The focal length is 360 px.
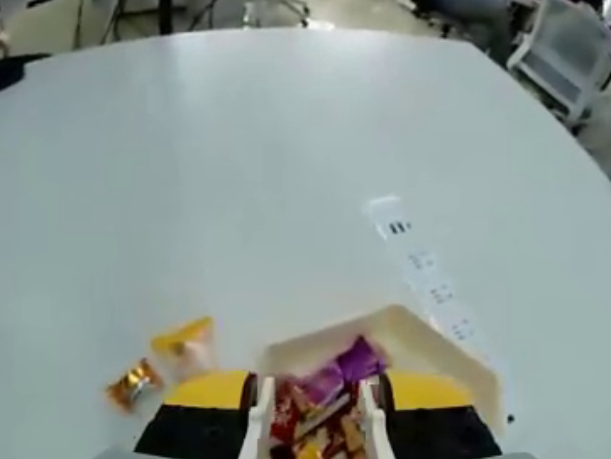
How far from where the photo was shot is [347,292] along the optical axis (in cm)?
31.8

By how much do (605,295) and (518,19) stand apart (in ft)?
11.534

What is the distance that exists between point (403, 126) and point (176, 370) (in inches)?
16.80

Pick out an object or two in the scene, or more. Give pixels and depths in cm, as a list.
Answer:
- white round counter [193, 178]: 36.6 cm
- loose yellow wrapped sweets [181, 342]: 24.7 cm
- shallow cream-coloured tray [456, 354]: 26.8 cm

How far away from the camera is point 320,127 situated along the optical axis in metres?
0.451

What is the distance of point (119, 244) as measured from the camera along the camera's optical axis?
304 millimetres

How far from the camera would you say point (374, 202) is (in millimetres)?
389

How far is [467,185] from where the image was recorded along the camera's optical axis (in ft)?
1.436

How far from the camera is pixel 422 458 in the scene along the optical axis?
0.063 metres

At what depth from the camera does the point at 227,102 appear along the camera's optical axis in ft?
1.479

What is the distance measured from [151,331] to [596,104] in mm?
2192

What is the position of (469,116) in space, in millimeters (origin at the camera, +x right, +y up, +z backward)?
(283, 193, -551)

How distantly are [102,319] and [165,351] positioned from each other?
0.217 feet

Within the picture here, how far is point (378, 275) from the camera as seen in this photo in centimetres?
33.5

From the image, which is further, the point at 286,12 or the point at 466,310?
the point at 286,12

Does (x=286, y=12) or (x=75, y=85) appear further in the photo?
(x=286, y=12)

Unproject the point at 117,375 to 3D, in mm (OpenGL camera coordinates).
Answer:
(-147, -116, -237)

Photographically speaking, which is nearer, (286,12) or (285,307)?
(285,307)
